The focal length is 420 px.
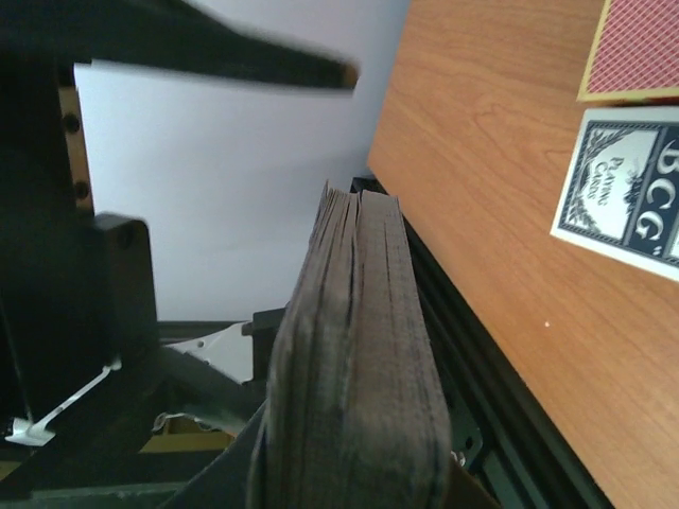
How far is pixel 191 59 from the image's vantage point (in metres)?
0.06

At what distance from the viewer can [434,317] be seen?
1.192 ft

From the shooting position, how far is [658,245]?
164mm

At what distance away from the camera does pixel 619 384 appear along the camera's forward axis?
197mm

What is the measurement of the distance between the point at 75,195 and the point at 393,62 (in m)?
0.47

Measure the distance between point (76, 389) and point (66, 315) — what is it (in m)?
0.03

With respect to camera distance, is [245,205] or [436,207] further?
[245,205]

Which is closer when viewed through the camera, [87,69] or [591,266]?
[591,266]

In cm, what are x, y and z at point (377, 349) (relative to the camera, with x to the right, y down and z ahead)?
(0.6, 1.7, 7.2)

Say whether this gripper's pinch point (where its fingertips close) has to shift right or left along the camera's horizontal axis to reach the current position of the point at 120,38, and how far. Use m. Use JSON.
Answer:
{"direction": "left", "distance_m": 0.034}

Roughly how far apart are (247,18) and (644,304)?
1.496ft

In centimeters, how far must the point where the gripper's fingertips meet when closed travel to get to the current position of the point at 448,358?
26.5

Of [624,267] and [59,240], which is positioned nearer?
[59,240]

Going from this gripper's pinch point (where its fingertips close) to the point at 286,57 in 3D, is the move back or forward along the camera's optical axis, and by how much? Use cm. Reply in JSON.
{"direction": "back", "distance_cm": 2.9}

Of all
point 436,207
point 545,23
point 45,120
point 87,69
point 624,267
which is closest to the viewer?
point 45,120

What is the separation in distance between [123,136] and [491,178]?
42.9 cm

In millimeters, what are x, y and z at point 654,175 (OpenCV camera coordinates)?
(127, -32, 167)

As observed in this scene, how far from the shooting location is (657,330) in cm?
18.1

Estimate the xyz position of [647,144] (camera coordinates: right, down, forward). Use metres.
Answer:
(0.127, -0.045, 0.170)

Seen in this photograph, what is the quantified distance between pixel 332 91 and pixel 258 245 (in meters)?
0.56

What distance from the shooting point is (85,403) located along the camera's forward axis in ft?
0.41

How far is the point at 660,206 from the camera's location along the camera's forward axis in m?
0.16

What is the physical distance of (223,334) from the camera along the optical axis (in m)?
0.32

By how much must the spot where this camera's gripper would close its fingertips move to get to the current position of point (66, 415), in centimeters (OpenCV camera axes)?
(-8.0, 1.3, 2.4)

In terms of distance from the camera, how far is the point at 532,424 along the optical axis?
25.5 centimetres

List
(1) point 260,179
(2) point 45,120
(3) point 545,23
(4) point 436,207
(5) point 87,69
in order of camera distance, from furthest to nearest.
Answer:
1. (1) point 260,179
2. (5) point 87,69
3. (4) point 436,207
4. (3) point 545,23
5. (2) point 45,120

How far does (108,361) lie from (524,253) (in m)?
0.23
